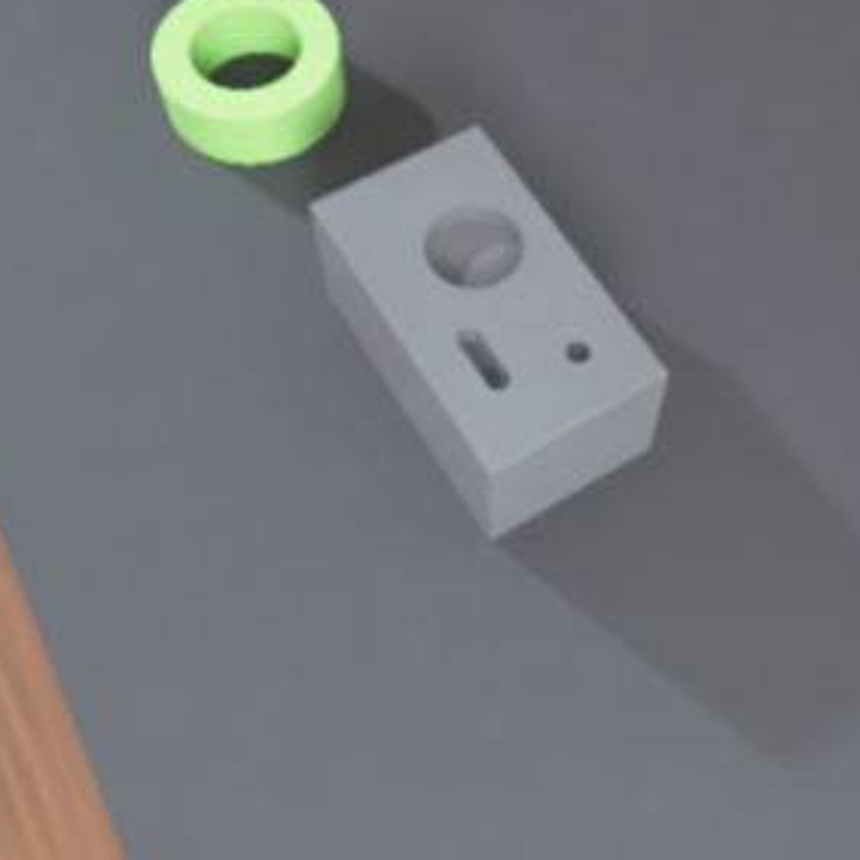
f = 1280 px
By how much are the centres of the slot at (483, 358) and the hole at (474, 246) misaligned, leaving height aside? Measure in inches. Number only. 1.2
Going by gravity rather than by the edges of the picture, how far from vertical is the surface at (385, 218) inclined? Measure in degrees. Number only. 90
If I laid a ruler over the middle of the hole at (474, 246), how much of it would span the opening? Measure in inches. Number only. 0.9
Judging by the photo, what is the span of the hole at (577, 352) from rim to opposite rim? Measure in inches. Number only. 0.2
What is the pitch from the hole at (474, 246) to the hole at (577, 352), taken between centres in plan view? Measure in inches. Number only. 1.5
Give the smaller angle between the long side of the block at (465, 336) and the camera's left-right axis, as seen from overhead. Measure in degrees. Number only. 60
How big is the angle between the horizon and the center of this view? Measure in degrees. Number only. 64
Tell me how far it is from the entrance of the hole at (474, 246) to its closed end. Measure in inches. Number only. 0.2
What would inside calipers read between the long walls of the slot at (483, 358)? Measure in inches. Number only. 0.2
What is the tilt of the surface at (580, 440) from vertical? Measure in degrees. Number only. 1
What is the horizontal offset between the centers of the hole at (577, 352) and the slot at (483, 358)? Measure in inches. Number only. 0.9
